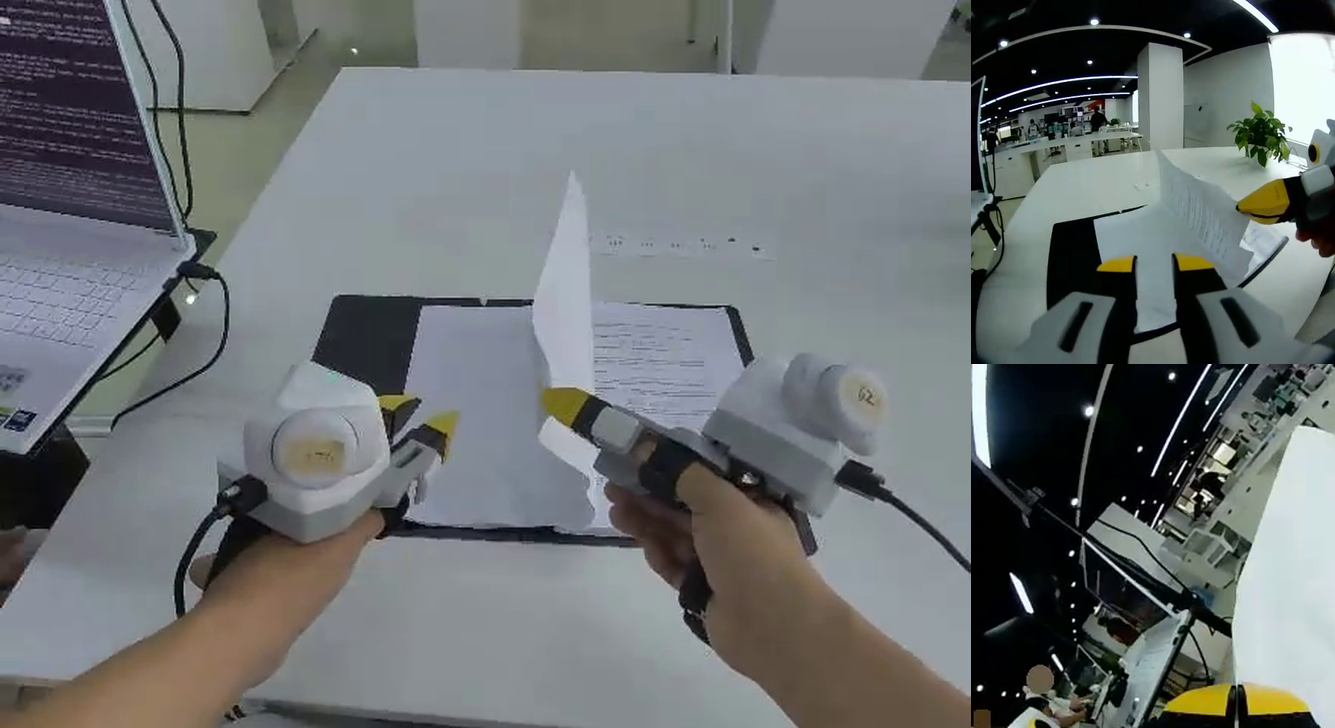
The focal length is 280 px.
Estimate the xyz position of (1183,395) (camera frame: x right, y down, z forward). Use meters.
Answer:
(0.414, -2.859, 4.723)

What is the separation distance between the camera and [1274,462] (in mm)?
2632

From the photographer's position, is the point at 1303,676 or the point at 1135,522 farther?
the point at 1135,522

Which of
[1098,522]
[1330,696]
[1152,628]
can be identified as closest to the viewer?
[1330,696]

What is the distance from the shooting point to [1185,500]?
233.28 inches

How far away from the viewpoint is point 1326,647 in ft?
0.380

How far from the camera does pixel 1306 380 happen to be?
10.098ft

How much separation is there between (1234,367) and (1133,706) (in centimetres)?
712.1

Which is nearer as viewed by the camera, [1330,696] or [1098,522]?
[1330,696]

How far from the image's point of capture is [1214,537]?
3199 mm

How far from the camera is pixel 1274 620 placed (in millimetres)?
126

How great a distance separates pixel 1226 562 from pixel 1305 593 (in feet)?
10.952

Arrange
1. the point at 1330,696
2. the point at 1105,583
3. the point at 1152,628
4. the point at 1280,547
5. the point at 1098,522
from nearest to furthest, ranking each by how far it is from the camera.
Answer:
1. the point at 1330,696
2. the point at 1280,547
3. the point at 1105,583
4. the point at 1152,628
5. the point at 1098,522

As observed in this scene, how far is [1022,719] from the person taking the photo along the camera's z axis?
16.3 centimetres

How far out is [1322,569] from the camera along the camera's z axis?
139mm

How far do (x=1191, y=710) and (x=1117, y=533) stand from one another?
4827mm

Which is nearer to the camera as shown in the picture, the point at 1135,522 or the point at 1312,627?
the point at 1312,627

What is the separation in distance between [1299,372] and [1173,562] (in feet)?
12.274

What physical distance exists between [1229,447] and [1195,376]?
1850 mm

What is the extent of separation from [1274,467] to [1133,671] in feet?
8.248

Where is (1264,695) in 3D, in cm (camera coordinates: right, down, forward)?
(3.8, 5.6, 8.6)

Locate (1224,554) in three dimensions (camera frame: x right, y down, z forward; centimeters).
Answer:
(84.5, 9.9, 320.4)

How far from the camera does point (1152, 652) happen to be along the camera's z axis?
64.0cm
